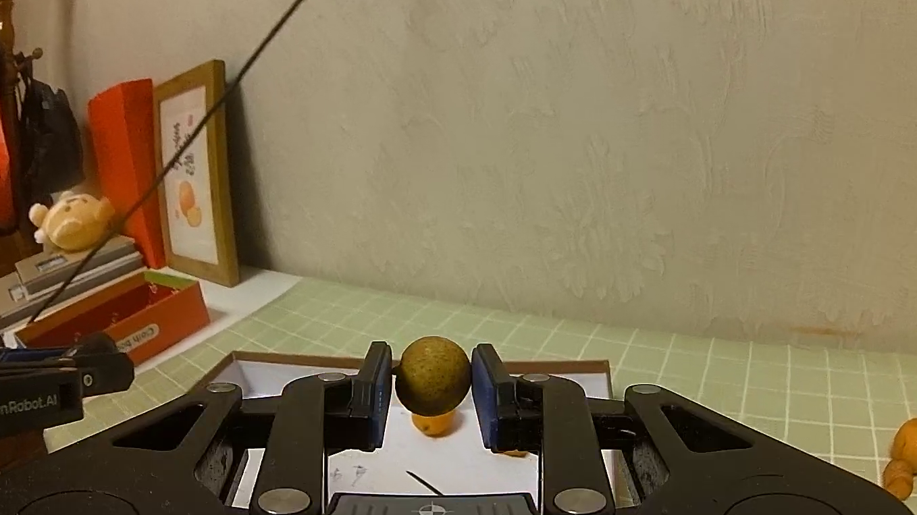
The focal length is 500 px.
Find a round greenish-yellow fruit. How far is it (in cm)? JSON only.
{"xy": [433, 374], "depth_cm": 12.1}
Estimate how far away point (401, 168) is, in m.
0.585
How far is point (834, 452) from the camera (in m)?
0.234
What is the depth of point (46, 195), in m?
1.054
